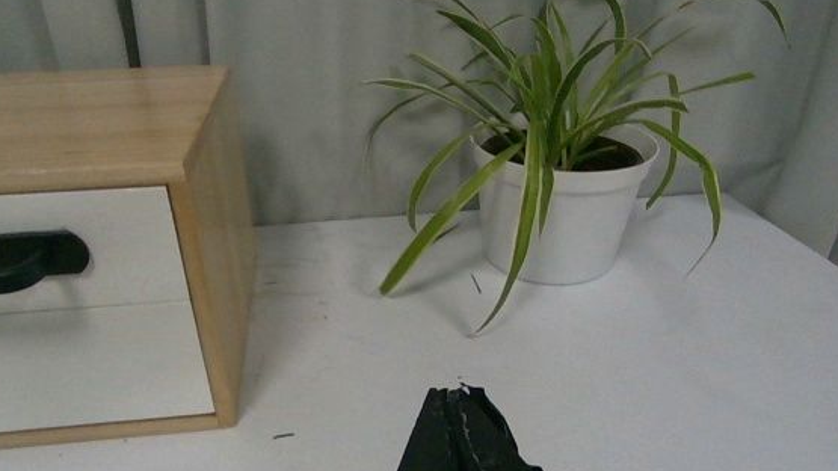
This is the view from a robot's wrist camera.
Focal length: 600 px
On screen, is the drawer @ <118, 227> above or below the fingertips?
above
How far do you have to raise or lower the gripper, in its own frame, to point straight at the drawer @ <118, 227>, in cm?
down: 8.7
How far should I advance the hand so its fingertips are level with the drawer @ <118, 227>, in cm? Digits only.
23.9
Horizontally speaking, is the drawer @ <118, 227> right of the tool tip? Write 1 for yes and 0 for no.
0
